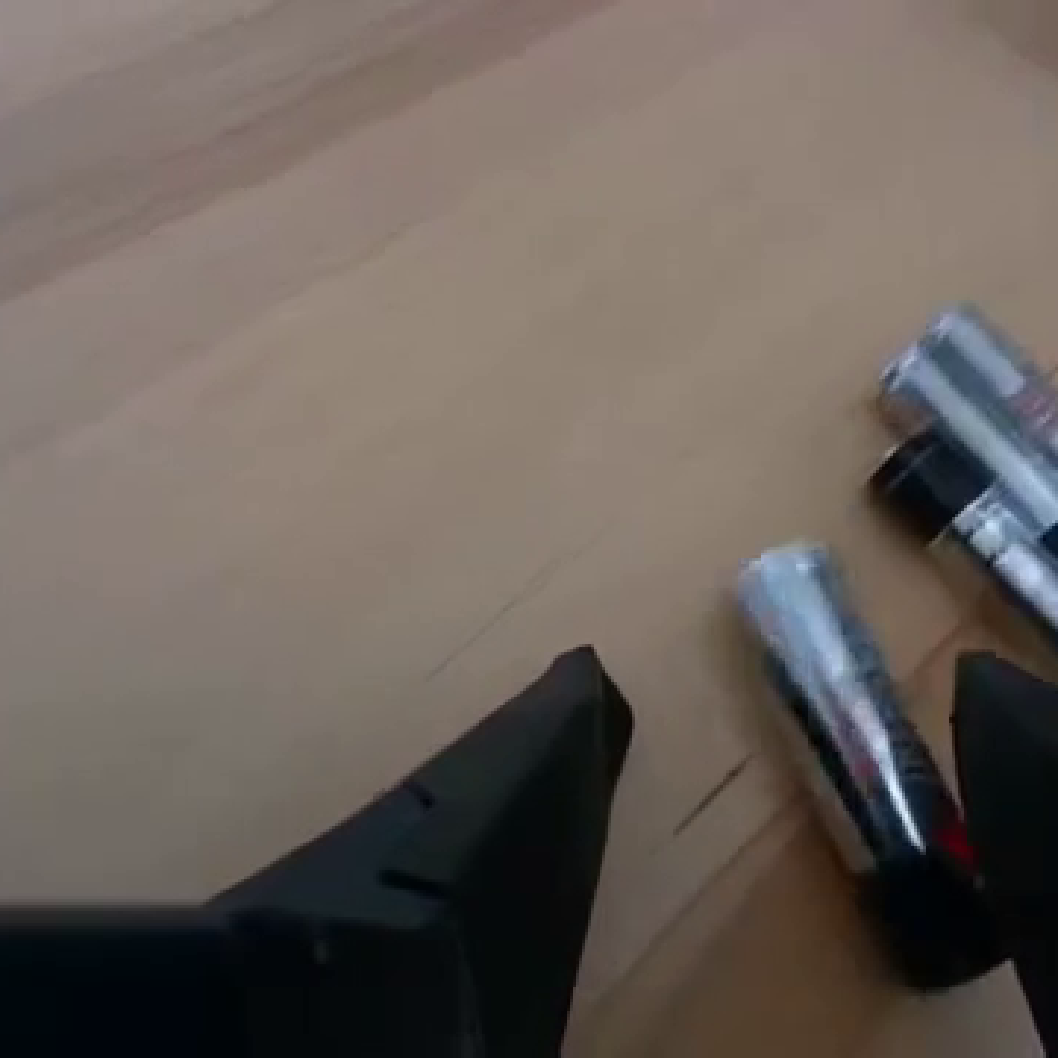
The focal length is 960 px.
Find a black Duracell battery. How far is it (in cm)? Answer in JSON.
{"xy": [886, 803], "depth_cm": 9.5}
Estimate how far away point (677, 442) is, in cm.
11.6
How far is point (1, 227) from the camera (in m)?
0.107
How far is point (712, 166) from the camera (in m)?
0.135
